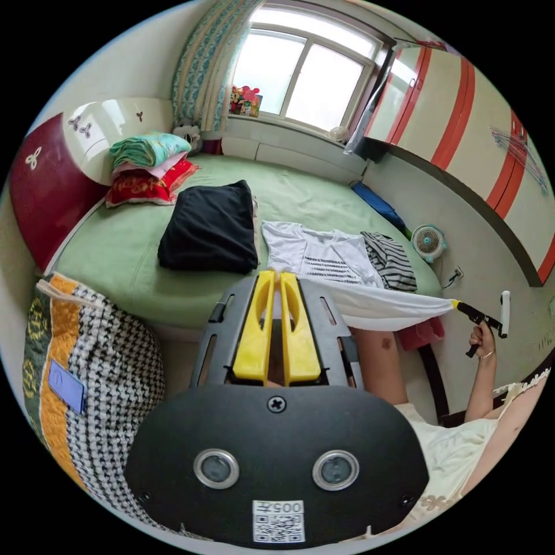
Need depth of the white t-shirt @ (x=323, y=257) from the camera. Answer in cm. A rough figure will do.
about 61 cm
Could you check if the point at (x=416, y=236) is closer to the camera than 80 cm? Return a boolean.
false
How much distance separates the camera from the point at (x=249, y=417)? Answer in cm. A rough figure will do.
about 4 cm
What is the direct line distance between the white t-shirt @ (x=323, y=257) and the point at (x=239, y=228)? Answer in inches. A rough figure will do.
about 13 in
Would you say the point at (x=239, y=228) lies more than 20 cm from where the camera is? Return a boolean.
true
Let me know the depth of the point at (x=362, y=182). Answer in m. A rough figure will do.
about 1.66 m
